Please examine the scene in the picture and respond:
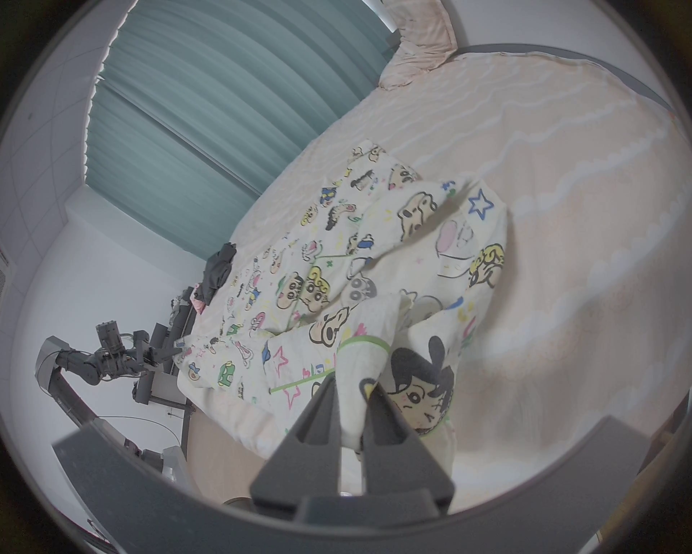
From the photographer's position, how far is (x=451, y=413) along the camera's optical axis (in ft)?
0.278

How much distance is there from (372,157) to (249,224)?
2.906 ft

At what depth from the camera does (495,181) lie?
5.08 inches

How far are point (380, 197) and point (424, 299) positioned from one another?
0.406 ft

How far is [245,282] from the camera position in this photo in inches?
18.36

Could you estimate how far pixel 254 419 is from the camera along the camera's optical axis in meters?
0.194

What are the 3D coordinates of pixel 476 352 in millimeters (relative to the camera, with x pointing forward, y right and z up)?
(92, 78, -45)

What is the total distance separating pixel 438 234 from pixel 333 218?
6.78 inches

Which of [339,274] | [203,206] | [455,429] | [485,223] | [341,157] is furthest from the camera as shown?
[203,206]

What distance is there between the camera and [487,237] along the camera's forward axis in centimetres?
11.1

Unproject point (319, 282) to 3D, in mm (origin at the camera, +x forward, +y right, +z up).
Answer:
(203, -28, -6)

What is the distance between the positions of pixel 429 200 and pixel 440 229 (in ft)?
0.088

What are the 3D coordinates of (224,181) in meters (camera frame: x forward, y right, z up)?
(1.472, -1.163, 0.913)

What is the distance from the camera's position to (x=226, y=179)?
1456 mm

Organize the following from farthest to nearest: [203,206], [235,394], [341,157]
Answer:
1. [203,206]
2. [341,157]
3. [235,394]

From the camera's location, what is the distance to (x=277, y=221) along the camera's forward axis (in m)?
0.525

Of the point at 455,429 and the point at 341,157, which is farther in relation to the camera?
the point at 341,157

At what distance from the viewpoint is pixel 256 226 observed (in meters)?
0.754

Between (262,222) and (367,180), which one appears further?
(262,222)

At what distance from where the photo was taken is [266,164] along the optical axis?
4.606 feet

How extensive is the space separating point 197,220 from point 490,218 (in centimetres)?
254.3

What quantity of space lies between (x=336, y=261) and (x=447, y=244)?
4.41 inches

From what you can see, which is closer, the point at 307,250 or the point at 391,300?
the point at 391,300
